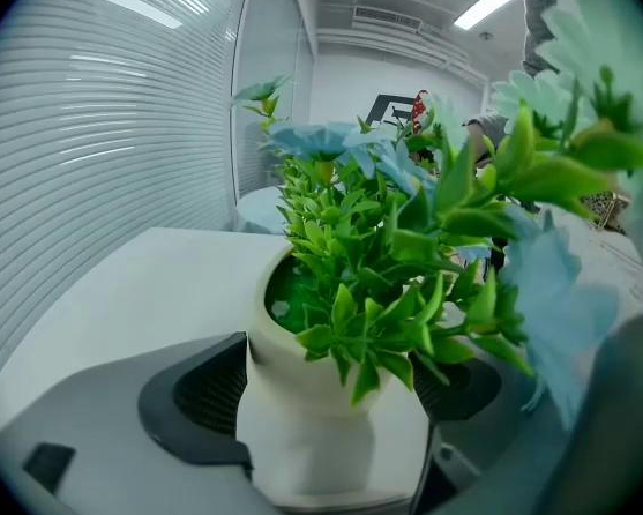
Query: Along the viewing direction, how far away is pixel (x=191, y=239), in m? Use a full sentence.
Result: The z-distance from the camera to pixel (x=191, y=239) is 0.295 metres.
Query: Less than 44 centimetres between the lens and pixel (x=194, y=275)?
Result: yes
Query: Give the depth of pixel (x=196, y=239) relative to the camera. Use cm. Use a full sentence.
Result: The camera is separated from pixel (x=196, y=239) by 29.8 centimetres.
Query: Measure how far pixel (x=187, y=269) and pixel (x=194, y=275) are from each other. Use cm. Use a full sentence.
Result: The straight-line distance between pixel (x=187, y=269) and pixel (x=194, y=275) is 2.1 centimetres.
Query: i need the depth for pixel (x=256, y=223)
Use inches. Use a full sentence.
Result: The distance between the lens and pixel (x=256, y=223) is 19.5 inches.
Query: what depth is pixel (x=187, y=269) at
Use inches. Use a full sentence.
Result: The range from the camera to pixel (x=187, y=269) is 8.8 inches.
